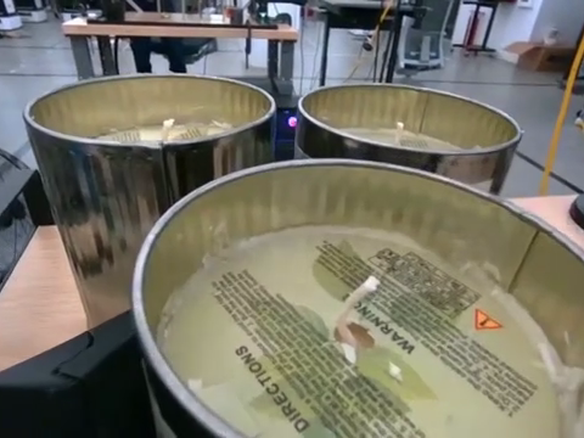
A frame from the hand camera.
- So how far away from us is point 89,351 in this picture?
- About 2.7 inches
- Report the depth value at point 285,27.
- About 91.4 inches
- Camera distance of point 62,73?
- About 158.0 inches
- What's the spatial distance between point 26,312 and point 285,27?
- About 96.7 inches
- Depth to point 26,312, please.
- About 6.3 inches
- Find the depth of point 27,161.
- About 95.2 inches
